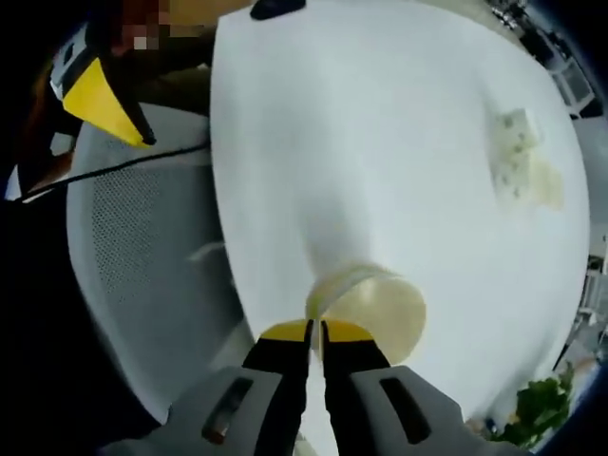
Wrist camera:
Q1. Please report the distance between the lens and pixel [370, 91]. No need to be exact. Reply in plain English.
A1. In camera coordinates, pixel [370, 91] has a depth of 198 mm.

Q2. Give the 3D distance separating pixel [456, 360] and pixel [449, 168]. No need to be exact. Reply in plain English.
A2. From pixel [456, 360] to pixel [449, 168] it is 305 mm.

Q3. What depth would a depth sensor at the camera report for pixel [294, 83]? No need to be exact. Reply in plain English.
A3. Measured from the camera, pixel [294, 83] is 201 mm away.

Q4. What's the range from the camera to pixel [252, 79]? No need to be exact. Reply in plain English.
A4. The camera is separated from pixel [252, 79] by 202 mm.

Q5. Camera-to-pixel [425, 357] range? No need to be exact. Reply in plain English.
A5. From the viewpoint of this photo, pixel [425, 357] is 221 mm away.

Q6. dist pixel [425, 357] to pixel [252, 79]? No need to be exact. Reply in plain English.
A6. The 3D distance between pixel [425, 357] and pixel [252, 79] comes to 462 mm.

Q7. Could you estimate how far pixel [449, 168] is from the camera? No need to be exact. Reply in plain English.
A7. Along the camera's viewing axis, pixel [449, 168] is 201 mm out.

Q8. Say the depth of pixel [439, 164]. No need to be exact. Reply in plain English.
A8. The depth at pixel [439, 164] is 201 mm.

